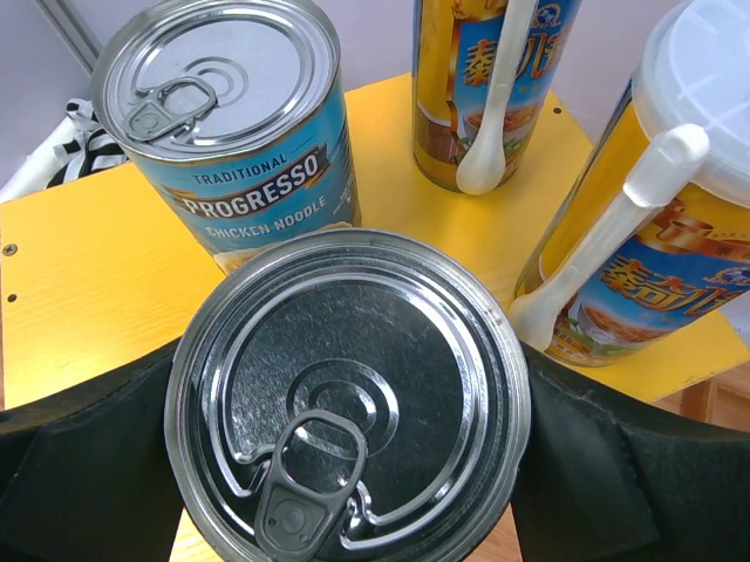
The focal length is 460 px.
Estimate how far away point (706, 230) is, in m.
0.108
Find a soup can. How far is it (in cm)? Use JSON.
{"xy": [219, 94], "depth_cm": 15.3}
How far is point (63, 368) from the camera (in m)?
0.228
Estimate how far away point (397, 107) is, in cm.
29.0
